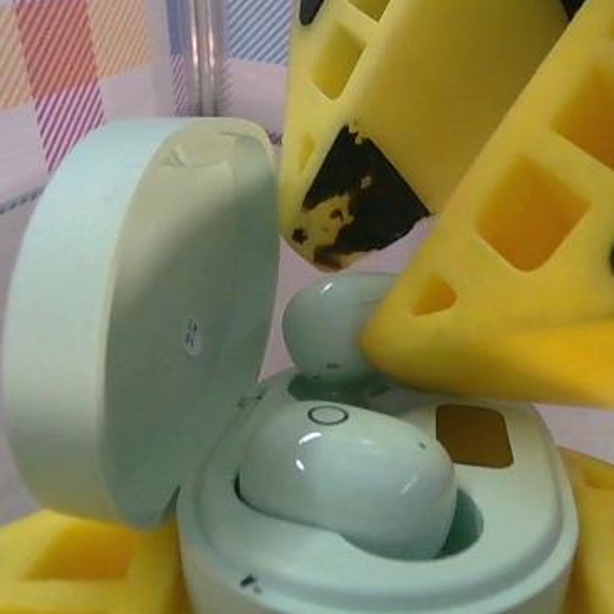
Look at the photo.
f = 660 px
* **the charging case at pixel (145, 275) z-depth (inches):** 2.2
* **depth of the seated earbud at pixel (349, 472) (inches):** 2.3
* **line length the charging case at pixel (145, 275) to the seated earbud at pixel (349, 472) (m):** 0.025
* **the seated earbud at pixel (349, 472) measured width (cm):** 1.1
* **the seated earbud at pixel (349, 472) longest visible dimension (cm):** 2.0
